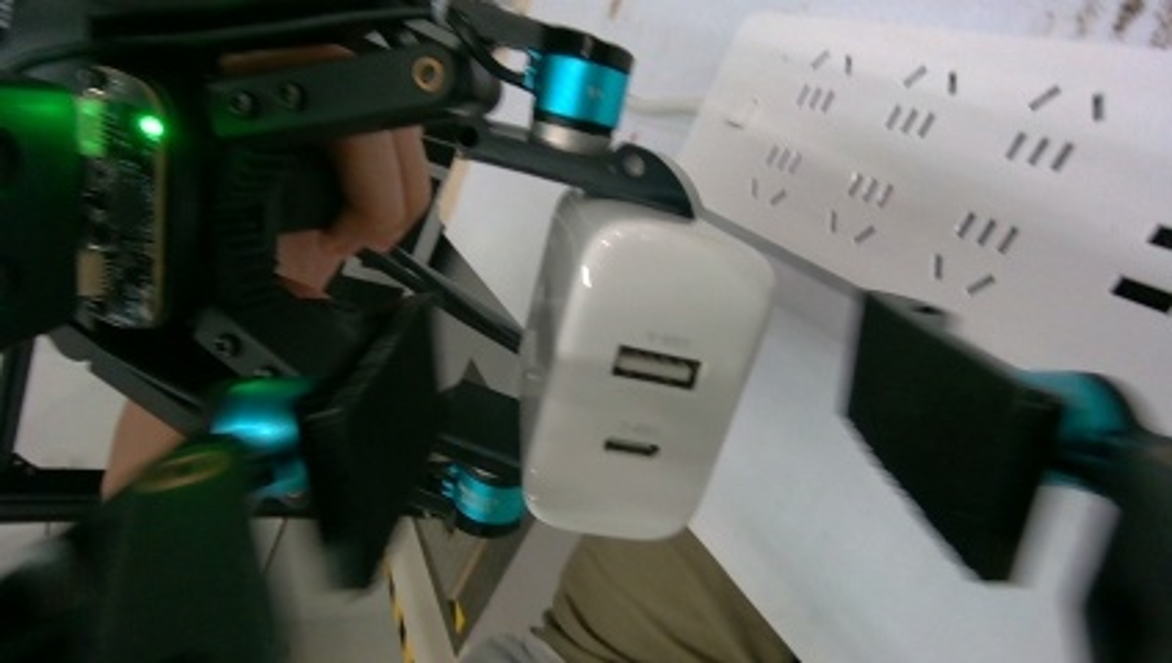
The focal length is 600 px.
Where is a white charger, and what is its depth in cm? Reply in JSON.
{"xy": [653, 299], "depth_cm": 6.5}
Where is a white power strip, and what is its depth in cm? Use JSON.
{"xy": [946, 158], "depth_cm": 18.8}
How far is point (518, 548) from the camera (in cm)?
167.3
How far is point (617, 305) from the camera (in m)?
0.065
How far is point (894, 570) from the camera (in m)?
0.204
